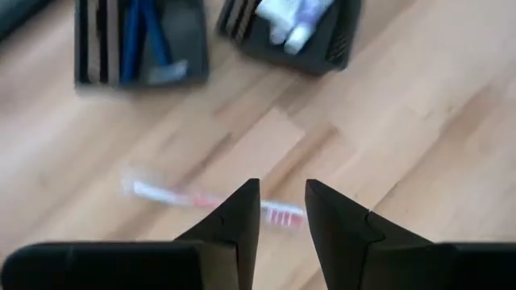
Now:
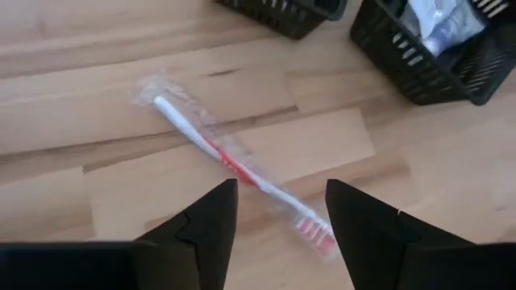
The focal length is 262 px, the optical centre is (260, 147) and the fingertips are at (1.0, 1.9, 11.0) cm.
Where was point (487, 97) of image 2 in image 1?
[345, 60]
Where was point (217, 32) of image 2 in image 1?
[149, 114]
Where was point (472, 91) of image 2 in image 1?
[336, 59]
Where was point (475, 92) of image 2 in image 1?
[338, 59]
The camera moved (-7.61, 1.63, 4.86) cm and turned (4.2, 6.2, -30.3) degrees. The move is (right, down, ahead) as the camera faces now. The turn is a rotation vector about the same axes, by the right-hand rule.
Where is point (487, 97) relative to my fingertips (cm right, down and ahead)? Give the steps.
Same point in image 1: (345, 60)
Lens distortion: small
Corrected for the turn = (345, 60) rotated by (-4.2, -6.2, 30.3) degrees = (340, 127)
Disparity in x = 340 - 487 = -147 px
Pixels from centre = 340 - 260 = 80 px
Depth = (focal length * move right - pixels from centre * move ahead) / disparity = (262 * (-7.61) - 80 * 4.86) / (-147) = (-1993.82 - 388.8) / (-147) = -2382.62 / (-147) = 16.2 cm
Right of the camera ≈ 14.3 cm
Down from the camera ≈ -3.2 cm
Offset = (right, down, depth) - fingertips = (14.3, -3.2, 16.2) - (1.0, 1.9, 11.0) = (13.3, -5.1, 5.2) cm
Would closing now pinch that exact spot? no
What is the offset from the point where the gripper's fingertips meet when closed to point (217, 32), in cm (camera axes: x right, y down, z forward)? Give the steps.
Same point in image 1: (149, 114)
Lens distortion: small
Corrected for the turn = (149, 114) rotated by (-4.2, -6.2, 30.3) degrees = (146, 71)
Disparity in x = 146 - 217 = -71 px
Pixels from centre = 146 - 260 = -114 px
Depth = (focal length * move right - pixels from centre * move ahead) / disparity = (262 * (-7.61) - (-114) * 4.86) / (-71) = (-1993.82 - (-554.04)) / (-71) = -1439.78 / (-71) = 20.3 cm
Right of the camera = (x - centre x) * depth / focal length = (217 - 260) * 20.3 / 262 = -3.3 cm
Down from the camera = (y - centre y) * depth / focal length = (32 - 147) * 20.3 / 262 = -8.9 cm
Offset = (right, down, depth) - fingertips = (-3.3, -8.9, 20.3) - (1.0, 1.9, 11.0) = (-4.3, -10.8, 9.3) cm
Would closing now pinch that exact spot? no
